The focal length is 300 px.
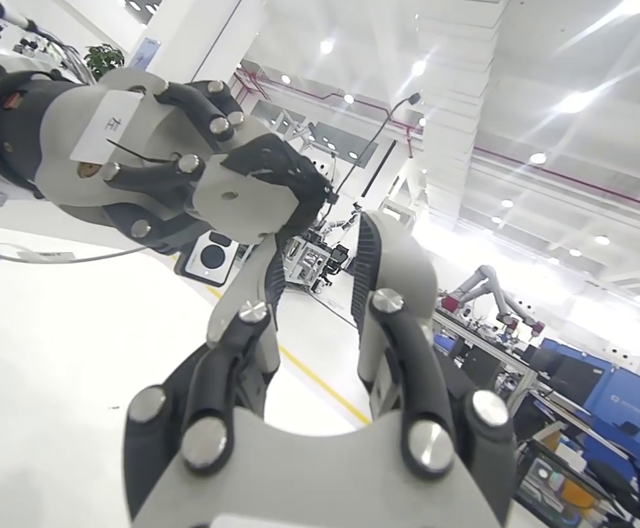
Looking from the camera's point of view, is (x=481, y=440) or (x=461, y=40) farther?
(x=461, y=40)

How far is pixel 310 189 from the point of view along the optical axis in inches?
4.51

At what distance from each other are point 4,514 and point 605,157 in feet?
22.422

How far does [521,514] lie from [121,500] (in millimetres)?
3105

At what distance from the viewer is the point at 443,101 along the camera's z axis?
4751 millimetres

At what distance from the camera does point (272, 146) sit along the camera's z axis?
0.098 metres

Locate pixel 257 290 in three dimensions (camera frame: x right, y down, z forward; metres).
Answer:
(-0.020, 0.008, 0.095)

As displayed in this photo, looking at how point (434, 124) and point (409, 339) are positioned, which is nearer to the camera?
point (409, 339)

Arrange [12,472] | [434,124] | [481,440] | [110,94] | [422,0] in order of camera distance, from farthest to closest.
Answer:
[434,124], [422,0], [12,472], [110,94], [481,440]

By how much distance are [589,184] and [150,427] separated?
7.306 meters

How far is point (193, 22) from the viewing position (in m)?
3.811

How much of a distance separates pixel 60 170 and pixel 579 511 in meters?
3.716

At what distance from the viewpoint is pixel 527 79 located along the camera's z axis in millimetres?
4191

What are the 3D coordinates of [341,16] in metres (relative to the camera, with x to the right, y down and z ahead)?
(0.382, -4.362, 4.747)

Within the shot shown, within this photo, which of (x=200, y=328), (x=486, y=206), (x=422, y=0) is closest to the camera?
(x=200, y=328)

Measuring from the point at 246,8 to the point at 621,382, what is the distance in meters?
6.341

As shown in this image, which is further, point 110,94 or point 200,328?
point 200,328

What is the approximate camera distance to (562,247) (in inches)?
253.91

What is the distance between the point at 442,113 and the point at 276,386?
570.9cm

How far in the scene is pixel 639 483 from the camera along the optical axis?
2434 mm

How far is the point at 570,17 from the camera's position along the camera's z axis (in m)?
3.291

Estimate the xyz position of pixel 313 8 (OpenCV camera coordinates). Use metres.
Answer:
(-0.123, -4.657, 4.911)

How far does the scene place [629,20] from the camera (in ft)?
9.964
